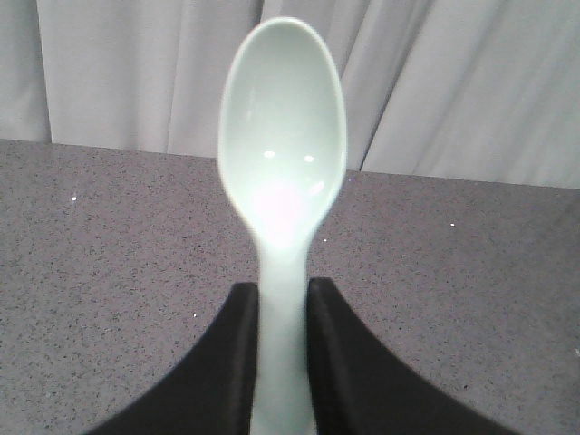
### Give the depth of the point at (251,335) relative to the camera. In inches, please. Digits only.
3.6

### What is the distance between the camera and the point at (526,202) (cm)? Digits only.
81.4

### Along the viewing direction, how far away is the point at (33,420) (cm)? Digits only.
37.8

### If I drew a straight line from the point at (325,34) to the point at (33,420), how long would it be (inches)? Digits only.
21.7

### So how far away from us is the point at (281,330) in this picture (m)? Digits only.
0.107

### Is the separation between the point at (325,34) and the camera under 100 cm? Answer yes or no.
Yes

